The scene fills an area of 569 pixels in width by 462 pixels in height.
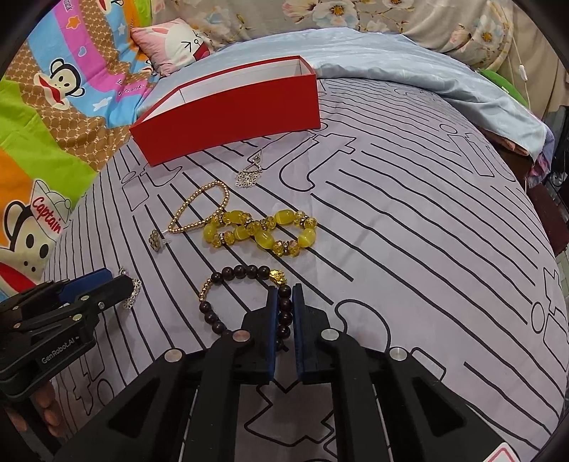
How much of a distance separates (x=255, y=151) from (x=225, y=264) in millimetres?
127

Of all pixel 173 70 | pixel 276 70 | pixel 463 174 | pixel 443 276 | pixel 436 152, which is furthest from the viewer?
pixel 173 70

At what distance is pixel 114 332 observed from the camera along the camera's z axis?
124mm

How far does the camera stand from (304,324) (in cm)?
8.6

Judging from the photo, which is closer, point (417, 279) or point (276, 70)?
point (417, 279)

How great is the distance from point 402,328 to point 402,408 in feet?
0.22

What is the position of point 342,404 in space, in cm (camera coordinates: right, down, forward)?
(1.5, 4.5, 4.6)

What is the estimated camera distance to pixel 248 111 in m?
0.20

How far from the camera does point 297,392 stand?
9.3 cm

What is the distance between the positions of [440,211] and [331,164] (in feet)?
0.33

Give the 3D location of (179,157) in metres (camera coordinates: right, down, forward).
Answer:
(-0.134, -0.103, 0.242)

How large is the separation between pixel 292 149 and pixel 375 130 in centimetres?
9.7

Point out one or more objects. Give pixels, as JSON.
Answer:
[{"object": "dark bead bracelet", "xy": [217, 322]}]

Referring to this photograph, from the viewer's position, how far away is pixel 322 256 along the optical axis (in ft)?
0.45

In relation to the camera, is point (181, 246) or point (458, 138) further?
point (458, 138)

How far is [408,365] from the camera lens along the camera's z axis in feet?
0.19

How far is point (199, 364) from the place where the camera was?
2.57 inches

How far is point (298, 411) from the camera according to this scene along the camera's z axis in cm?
8.7
